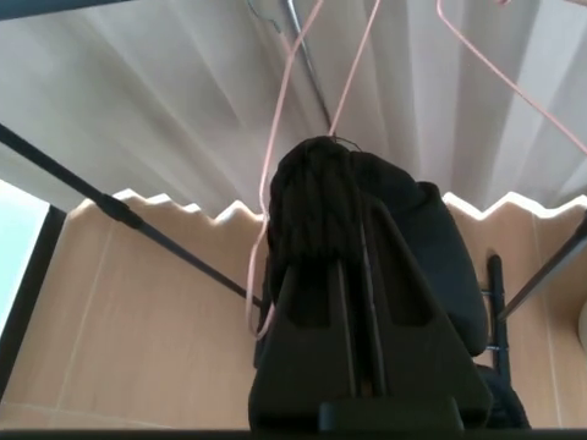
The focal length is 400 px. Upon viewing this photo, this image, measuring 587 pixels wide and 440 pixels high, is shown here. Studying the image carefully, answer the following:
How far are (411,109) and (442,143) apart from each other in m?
0.189

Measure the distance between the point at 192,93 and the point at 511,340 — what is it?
1.147m

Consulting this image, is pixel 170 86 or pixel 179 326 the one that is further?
pixel 179 326

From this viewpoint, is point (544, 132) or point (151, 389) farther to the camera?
point (151, 389)

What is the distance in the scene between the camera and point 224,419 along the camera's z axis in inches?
51.70

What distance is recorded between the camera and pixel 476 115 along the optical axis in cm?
89.7

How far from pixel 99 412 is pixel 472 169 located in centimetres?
151.8

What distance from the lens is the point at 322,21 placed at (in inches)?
27.77

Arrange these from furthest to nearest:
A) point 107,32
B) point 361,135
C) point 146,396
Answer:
point 146,396 > point 361,135 > point 107,32

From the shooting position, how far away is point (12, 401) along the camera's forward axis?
157.8 centimetres

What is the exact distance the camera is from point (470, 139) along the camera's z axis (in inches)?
38.58

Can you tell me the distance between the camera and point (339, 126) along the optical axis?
981 mm

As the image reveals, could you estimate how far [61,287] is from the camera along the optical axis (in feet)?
5.830

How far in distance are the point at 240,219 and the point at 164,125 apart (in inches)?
23.20

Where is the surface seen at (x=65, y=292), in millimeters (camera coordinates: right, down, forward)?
(-992, 319, 1762)

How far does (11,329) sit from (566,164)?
2.086m

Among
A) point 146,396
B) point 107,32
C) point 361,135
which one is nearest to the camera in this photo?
point 107,32

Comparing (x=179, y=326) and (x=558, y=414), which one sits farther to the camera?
(x=179, y=326)

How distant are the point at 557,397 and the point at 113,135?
4.752 feet

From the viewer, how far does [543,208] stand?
1232mm

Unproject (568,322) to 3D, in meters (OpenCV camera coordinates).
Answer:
(0.838, 0.312, 1.143)

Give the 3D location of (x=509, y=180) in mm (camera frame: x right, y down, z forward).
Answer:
(637, -117, 1123)

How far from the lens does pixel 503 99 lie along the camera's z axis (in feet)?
2.717
